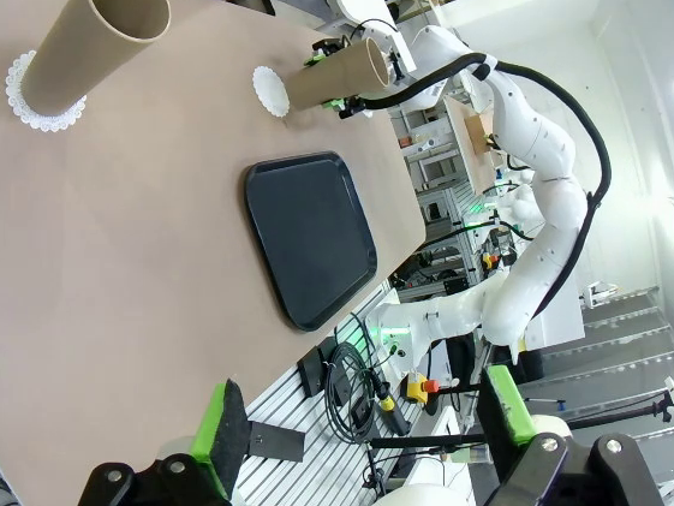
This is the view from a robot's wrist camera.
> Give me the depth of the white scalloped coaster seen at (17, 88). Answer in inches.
about 12.8 in
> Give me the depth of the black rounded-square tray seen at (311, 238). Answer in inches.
about 28.4 in
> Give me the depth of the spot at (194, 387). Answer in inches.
about 17.9 in
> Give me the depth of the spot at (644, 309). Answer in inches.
about 168.9 in
